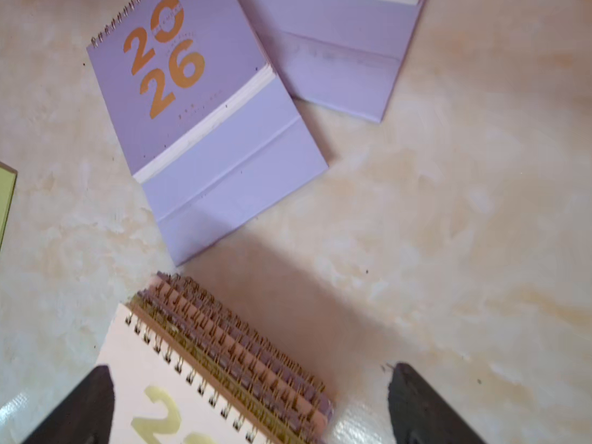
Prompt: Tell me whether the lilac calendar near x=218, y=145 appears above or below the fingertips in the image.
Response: above

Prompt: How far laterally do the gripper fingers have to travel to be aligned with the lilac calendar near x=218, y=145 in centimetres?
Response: left by 2.6

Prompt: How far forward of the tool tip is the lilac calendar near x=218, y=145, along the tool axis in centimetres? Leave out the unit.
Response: 21.1

